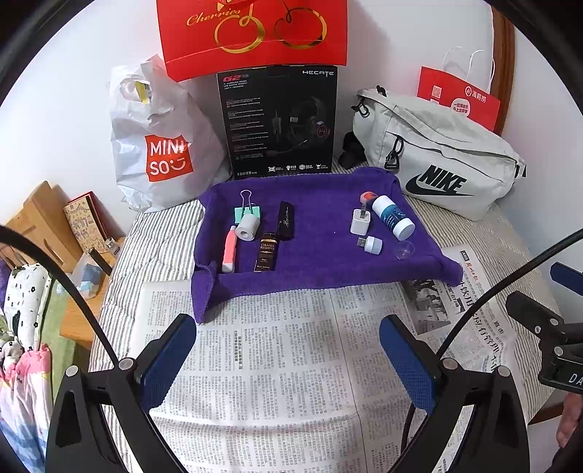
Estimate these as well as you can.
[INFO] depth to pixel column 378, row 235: 330 mm
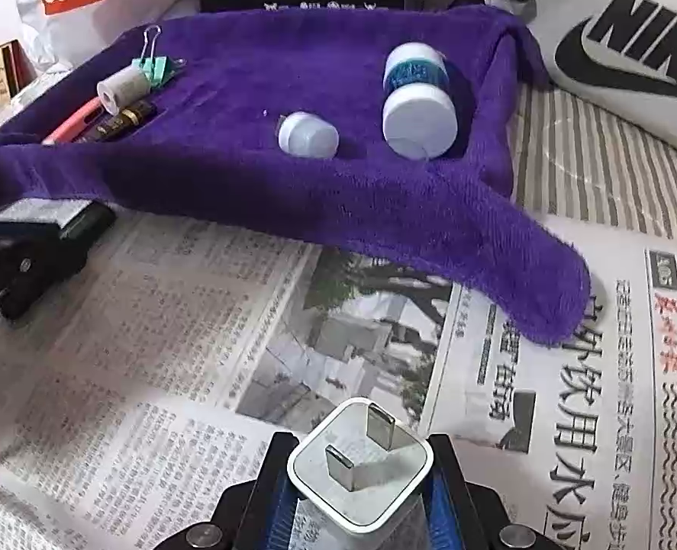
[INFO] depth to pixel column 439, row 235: 169 mm
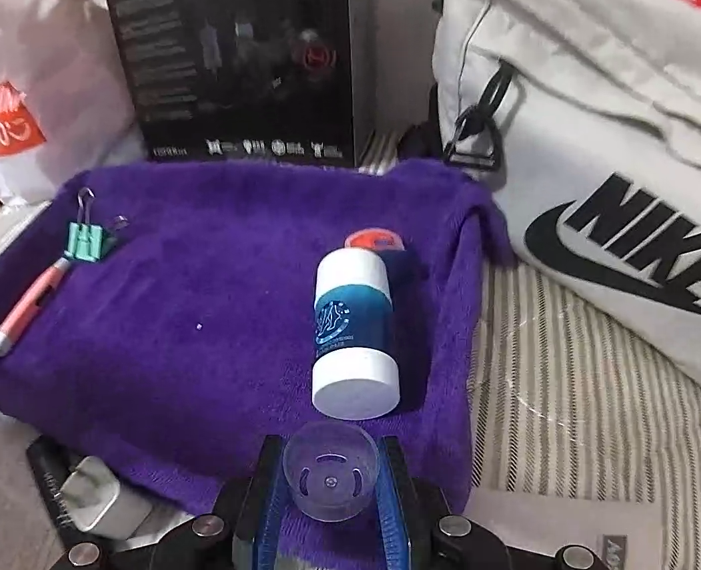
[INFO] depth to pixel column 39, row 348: 207 mm
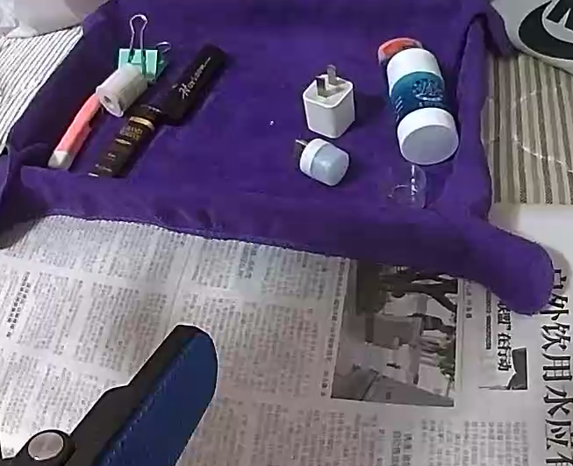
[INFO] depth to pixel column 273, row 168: 346 mm
